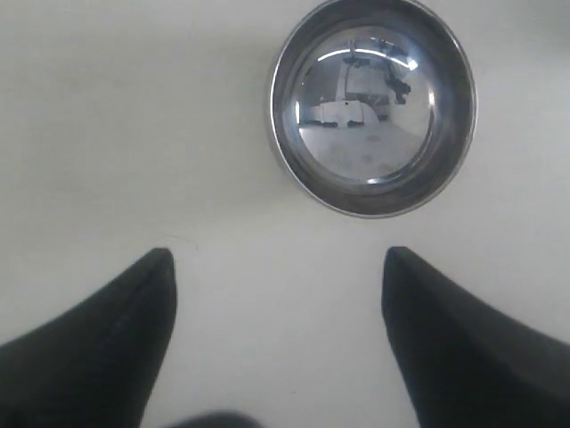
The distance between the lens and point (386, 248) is 0.351 m.
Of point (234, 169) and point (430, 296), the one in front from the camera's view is point (430, 296).
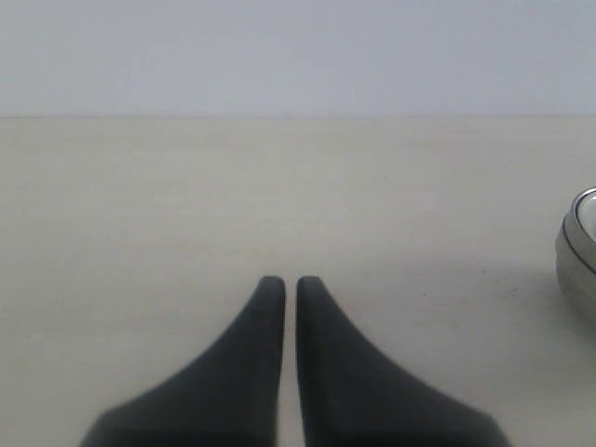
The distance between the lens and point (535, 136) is 0.635 m.
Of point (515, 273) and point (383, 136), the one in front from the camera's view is point (515, 273).
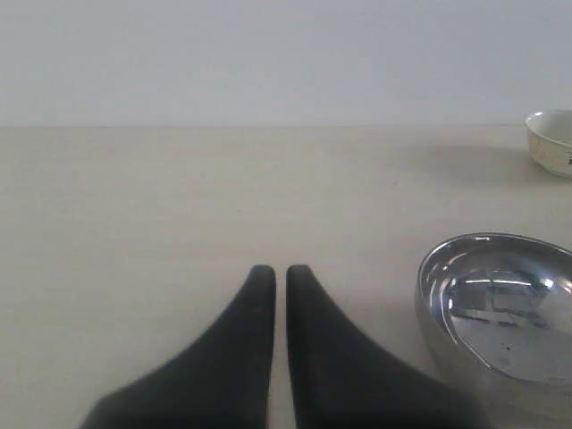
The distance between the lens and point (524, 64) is 0.629 m.
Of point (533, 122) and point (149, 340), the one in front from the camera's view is point (149, 340).
